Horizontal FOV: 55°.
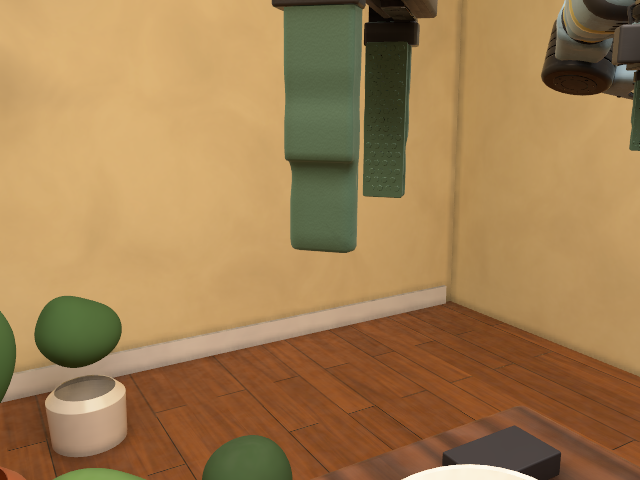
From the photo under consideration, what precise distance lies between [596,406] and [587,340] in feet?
1.597

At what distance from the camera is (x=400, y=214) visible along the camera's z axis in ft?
10.224

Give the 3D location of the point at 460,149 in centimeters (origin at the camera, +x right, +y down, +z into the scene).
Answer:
(73.8, -47.5, 319.3)

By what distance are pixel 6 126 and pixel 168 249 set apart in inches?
29.73

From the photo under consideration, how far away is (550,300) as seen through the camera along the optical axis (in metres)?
2.801

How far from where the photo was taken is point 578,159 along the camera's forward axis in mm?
2583

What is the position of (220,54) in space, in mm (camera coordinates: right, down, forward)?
(-408, -760, 2491)

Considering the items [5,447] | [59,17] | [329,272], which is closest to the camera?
[5,447]

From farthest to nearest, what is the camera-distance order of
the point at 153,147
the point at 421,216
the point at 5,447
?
the point at 421,216 > the point at 153,147 > the point at 5,447

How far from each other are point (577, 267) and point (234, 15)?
181.0 centimetres

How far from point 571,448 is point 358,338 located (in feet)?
7.407

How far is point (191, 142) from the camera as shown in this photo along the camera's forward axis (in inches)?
98.42

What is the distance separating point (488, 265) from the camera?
311.8 centimetres

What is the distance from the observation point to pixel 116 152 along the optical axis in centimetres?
235.9

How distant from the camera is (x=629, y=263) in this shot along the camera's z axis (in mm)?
2437

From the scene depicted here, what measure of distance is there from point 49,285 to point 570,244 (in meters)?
2.168

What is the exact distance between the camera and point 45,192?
225.9 centimetres

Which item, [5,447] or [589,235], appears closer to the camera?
[5,447]

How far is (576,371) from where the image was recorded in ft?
8.239

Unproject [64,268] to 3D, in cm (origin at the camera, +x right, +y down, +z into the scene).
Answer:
(-98.5, 11.0, 234.4)

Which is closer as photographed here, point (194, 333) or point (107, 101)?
point (107, 101)

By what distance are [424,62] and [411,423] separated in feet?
5.815

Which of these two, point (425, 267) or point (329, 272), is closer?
point (329, 272)
